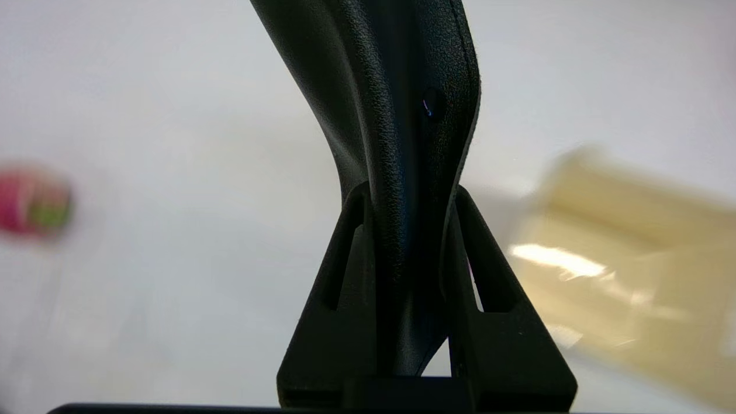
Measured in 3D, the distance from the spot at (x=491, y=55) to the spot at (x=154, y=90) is 41.3 cm.
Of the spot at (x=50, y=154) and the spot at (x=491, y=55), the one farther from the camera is the spot at (x=50, y=154).
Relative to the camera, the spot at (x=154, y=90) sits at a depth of 48.4 cm.
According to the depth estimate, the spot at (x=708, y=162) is 32.5 cm from the camera.
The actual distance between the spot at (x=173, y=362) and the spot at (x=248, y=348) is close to 8.7 cm.
